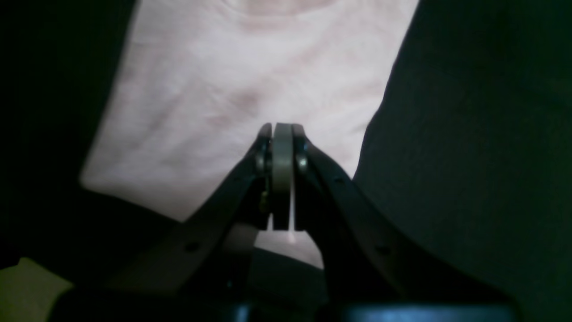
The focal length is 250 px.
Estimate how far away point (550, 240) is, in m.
0.177
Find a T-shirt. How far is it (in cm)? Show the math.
Position in the image: (250, 67)
Opposite edges: (106, 110), (375, 110)
Size in pixels = 375 - 106 = 269 px
Actual size ≈ 21.8 cm
Distance from the camera = focal length * actual size / size in pixels = 250 * 21.8 / 269 = 20.3 cm
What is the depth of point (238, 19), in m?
0.201
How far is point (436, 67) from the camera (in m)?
0.191
